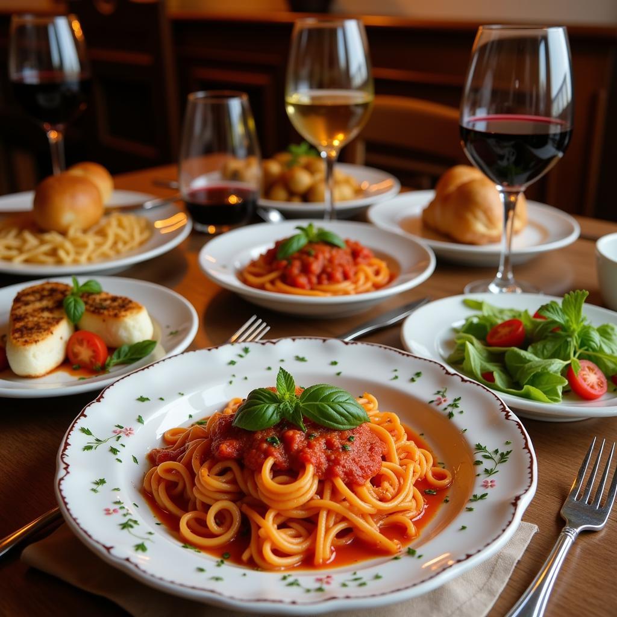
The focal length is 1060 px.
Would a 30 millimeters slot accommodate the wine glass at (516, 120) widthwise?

No

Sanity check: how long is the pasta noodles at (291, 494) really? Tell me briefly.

Best guess, 180 millimeters.

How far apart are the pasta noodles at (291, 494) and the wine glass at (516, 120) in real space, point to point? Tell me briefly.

About 384 millimeters apart.

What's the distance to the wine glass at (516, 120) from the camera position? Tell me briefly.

841 millimeters or so.

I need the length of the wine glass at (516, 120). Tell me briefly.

Roughly 209 millimeters.

